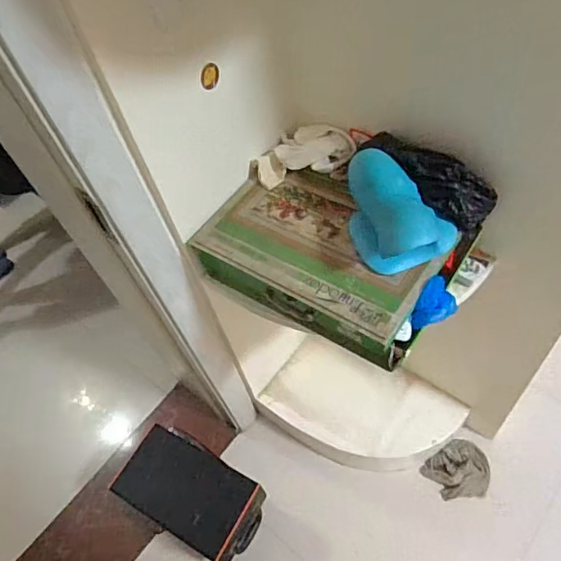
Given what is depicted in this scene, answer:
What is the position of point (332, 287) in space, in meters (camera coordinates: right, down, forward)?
(0.077, 0.010, 0.735)

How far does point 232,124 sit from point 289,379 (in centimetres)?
76.3

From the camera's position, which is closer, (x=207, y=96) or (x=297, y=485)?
(x=207, y=96)

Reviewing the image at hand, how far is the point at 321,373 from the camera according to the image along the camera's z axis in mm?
1318

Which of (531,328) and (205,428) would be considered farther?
(205,428)

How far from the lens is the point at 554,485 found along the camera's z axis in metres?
1.203

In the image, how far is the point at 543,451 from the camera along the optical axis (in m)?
1.228

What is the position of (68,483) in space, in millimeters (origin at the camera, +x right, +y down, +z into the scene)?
(-910, 872, 2034)

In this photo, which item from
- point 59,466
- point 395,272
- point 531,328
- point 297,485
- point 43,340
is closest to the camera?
point 395,272

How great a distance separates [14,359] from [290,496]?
1.189 m

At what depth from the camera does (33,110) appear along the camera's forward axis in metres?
0.593

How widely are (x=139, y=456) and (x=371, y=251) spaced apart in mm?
807

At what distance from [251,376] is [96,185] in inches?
31.28

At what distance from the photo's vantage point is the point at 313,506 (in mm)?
1282

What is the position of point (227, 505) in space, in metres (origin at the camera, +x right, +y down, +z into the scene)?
(-0.126, 0.531, 1.128)

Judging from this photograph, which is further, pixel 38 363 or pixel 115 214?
pixel 38 363

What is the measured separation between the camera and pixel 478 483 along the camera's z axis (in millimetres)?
1247

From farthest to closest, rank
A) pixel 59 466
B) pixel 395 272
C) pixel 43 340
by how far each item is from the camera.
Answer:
pixel 59 466, pixel 43 340, pixel 395 272

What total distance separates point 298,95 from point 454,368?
0.817 metres

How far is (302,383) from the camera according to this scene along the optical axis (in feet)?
4.371

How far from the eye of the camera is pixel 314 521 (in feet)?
4.146

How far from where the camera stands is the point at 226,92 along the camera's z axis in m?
0.770

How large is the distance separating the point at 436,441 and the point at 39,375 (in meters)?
1.462
